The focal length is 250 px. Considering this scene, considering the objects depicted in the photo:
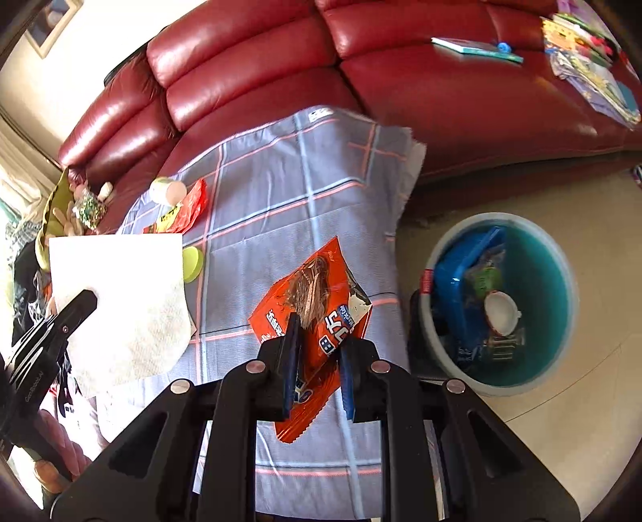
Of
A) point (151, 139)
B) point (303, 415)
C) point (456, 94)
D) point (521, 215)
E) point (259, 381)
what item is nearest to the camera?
point (259, 381)

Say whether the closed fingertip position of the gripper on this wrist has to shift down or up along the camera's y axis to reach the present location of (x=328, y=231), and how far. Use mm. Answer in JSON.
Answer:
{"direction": "up", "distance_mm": 68}

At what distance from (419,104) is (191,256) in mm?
533

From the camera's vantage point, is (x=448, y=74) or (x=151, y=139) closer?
(x=448, y=74)

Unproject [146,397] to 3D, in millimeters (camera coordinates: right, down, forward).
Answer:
(-263, 212, 267)

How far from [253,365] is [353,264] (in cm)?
18.8

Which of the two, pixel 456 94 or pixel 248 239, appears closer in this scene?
pixel 248 239

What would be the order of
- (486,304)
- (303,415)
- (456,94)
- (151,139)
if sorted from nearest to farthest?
(303,415) → (486,304) → (456,94) → (151,139)

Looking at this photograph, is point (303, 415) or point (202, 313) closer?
point (303, 415)

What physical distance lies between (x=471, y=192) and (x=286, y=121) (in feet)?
1.591

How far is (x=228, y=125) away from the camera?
0.639 m

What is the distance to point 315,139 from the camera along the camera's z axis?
0.364 m

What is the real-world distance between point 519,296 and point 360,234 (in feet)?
0.877

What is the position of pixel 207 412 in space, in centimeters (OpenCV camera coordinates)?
(-3.6, 5.0, 6.3)

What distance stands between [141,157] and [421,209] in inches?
46.20

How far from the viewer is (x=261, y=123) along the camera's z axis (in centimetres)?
57.1

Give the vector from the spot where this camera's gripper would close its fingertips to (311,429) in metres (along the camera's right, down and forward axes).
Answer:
(-0.006, 0.125, 0.065)

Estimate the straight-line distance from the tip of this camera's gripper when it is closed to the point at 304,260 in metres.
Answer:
0.151

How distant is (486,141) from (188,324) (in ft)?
2.032

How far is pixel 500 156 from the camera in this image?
0.393 metres

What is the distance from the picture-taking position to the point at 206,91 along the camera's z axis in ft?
2.368

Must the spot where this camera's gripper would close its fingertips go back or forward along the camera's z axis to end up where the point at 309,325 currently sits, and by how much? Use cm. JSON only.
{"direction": "back", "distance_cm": 2.2}

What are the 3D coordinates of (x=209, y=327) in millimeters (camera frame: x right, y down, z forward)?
(-134, 85, 280)

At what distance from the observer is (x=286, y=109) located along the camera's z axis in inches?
22.46

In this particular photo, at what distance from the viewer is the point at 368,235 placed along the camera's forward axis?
260 mm

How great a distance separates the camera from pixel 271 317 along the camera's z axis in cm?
13.2

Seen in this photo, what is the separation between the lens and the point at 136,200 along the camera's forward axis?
25.32 inches
